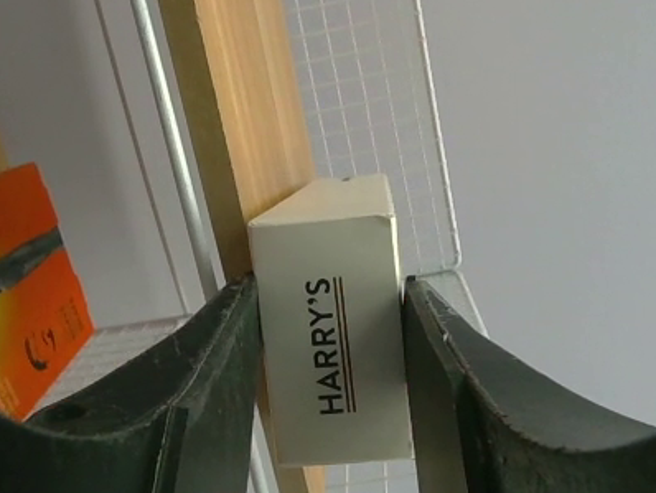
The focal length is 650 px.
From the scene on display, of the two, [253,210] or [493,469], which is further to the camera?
[253,210]

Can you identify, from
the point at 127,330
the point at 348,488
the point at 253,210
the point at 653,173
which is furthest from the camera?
the point at 653,173

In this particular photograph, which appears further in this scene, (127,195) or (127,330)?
(127,195)

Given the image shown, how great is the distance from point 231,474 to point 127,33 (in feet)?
1.128

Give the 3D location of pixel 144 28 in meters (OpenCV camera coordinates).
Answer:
(-0.041, -0.049, 0.144)

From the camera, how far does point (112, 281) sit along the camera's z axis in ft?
1.460

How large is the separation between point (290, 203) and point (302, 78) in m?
0.185

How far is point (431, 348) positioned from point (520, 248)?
1.181 ft

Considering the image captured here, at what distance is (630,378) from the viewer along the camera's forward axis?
0.476m

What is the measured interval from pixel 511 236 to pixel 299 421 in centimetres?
32.6

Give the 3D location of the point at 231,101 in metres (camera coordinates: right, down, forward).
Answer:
(-0.025, -0.037, 0.165)

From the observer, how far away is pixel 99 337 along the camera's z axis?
1.225 ft

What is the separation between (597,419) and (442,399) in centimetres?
5.4

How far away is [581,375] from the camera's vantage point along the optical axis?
47.7 centimetres

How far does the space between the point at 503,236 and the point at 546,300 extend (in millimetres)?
59

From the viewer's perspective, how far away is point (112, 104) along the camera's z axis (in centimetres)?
40.0

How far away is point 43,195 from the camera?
333mm

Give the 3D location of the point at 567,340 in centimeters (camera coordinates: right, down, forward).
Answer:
(17.3, 6.7, 46.7)

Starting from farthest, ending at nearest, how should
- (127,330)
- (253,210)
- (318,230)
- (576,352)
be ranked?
1. (576,352)
2. (127,330)
3. (253,210)
4. (318,230)

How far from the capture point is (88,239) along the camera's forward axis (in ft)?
1.424

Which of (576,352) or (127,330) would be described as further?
(576,352)

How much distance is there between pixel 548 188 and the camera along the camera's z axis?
0.428 m

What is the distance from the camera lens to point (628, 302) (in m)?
0.453
